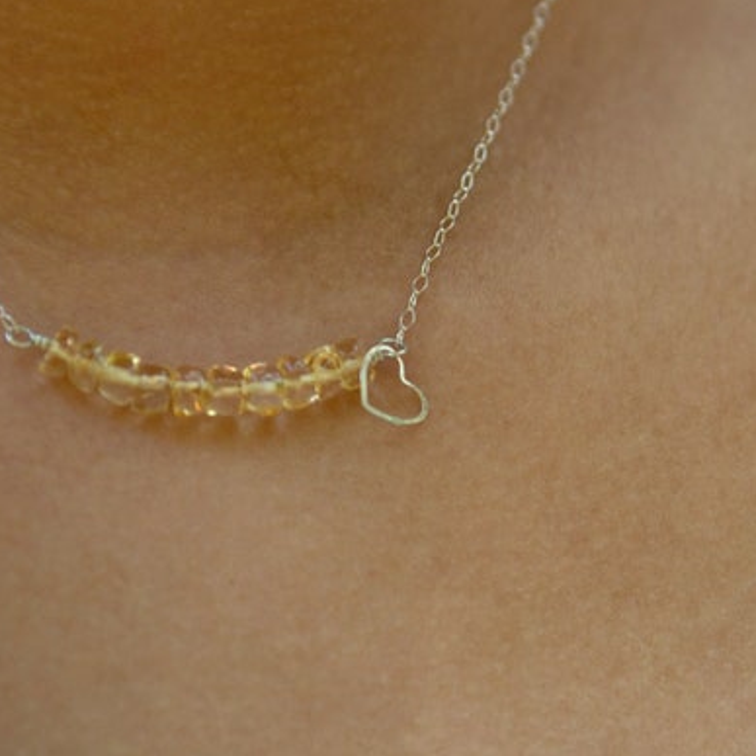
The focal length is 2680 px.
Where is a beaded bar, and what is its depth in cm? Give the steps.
Location: (202, 381)
Edges: (42, 370), (358, 385)
Span in the image = sqrt((358 - 42)^2 + (385 - 370)^2) = 316 px
Physical span ≈ 3.4 cm
Depth = focal length * physical span / span in the image = 2680 * 3.4 / 316 = 28.8 cm
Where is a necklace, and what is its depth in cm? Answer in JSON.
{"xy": [86, 354], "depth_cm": 28.8}
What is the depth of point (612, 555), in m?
0.278
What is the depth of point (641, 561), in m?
0.277
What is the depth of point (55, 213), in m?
0.299
